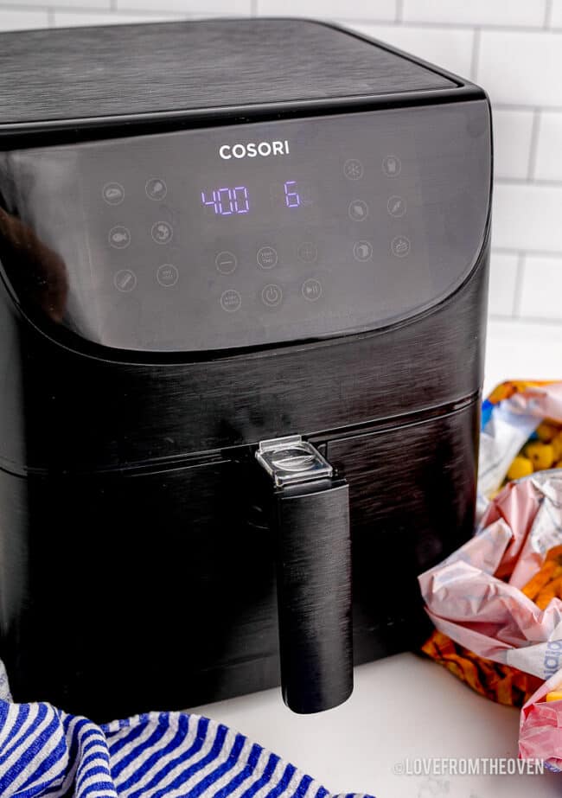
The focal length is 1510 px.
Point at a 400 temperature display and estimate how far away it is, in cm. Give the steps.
Position in the image: (242, 199)
Opposite edges: (201, 201), (298, 194)
Apparent span = √((298 − 201)² + (201 − 194)²) = 97 px
True span ≈ 5.3 cm
Distance = focal length × true span ÷ apparent span = 1510 × 5.3 ÷ 97 = 82.5 cm
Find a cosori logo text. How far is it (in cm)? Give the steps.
Position in the image: (253, 150)
Opposite edges: (219, 152), (288, 147)
Apparent span = √((288 − 219)² + (152 − 147)²) = 69 px
True span ≈ 3.8 cm
Distance = focal length × true span ÷ apparent span = 1510 × 3.8 ÷ 69 = 83.2 cm
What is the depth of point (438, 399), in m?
0.911
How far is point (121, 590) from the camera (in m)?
0.878
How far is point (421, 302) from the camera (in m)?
0.875
